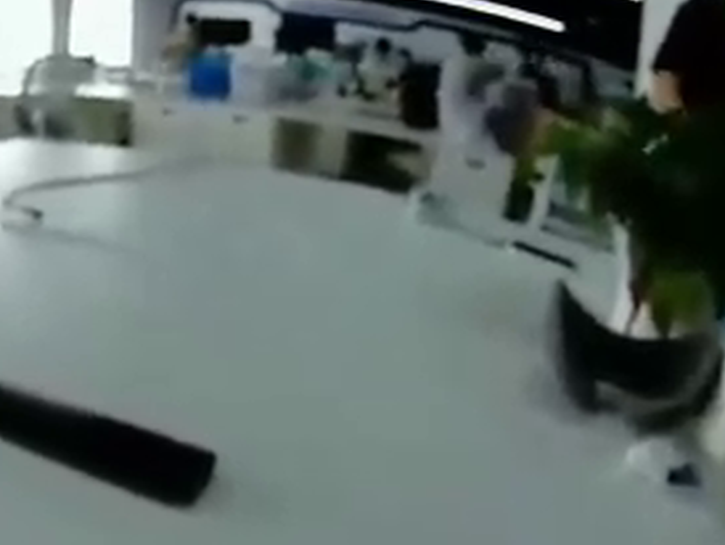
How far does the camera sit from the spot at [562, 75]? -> 431.1 centimetres
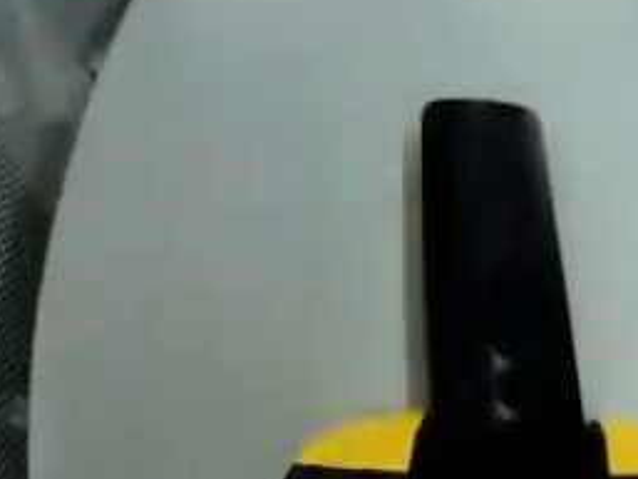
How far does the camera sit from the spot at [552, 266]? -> 11.7 centimetres
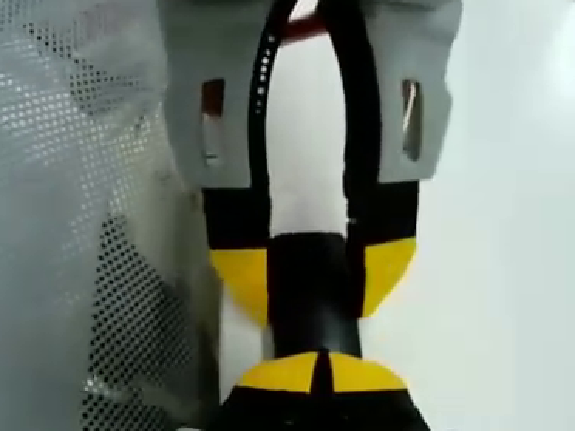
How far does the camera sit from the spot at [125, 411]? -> 12.9 centimetres
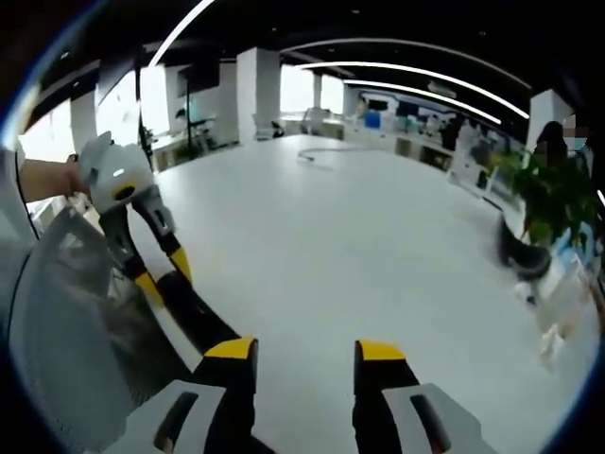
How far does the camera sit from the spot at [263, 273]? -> 25.6 centimetres
